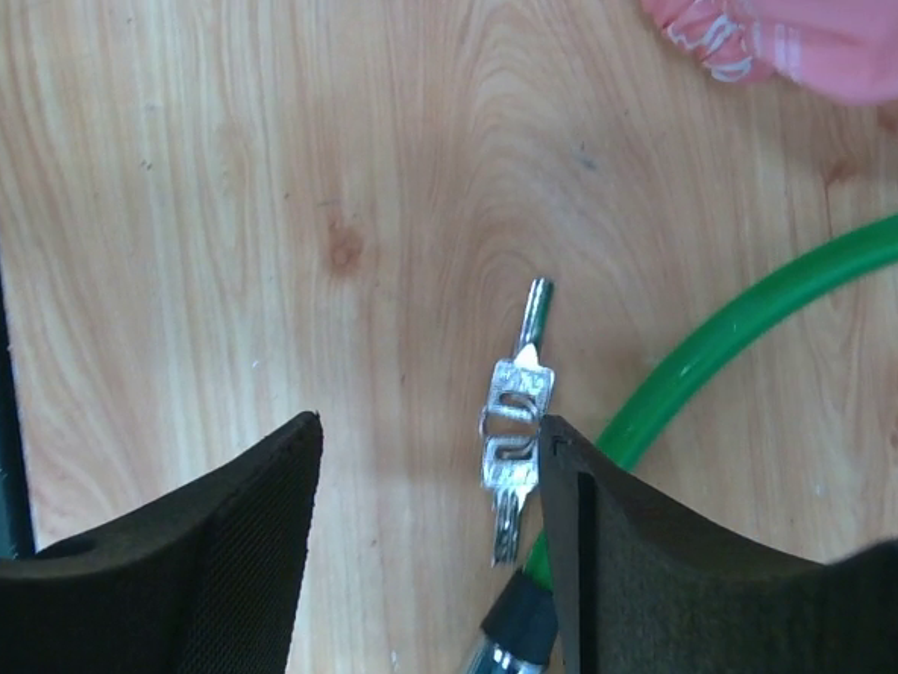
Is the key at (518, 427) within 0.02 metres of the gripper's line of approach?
no
